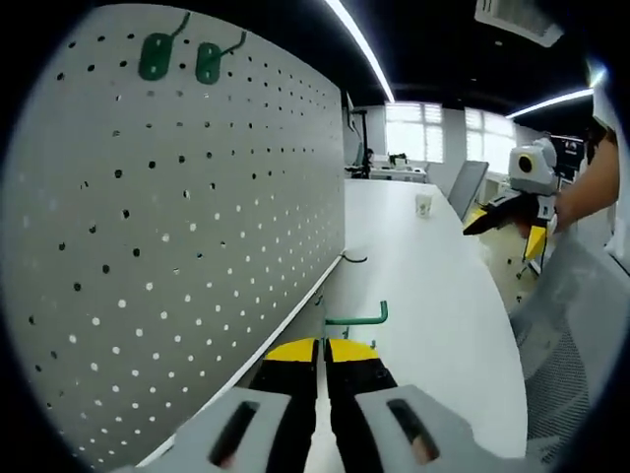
**Question:** Which one is farther, camera-wise: the spot at pixel (404, 287) or the spot at pixel (435, 108)?
a. the spot at pixel (435, 108) b. the spot at pixel (404, 287)
**Answer:** a

**Question:** Which one is farther, camera-wise: the spot at pixel (286, 216) or the spot at pixel (174, 263)?
a. the spot at pixel (174, 263) b. the spot at pixel (286, 216)
**Answer:** b

**Question:** Which one is farther, camera-wise: the spot at pixel (368, 70) or the spot at pixel (453, 318)?
a. the spot at pixel (368, 70) b. the spot at pixel (453, 318)
**Answer:** a

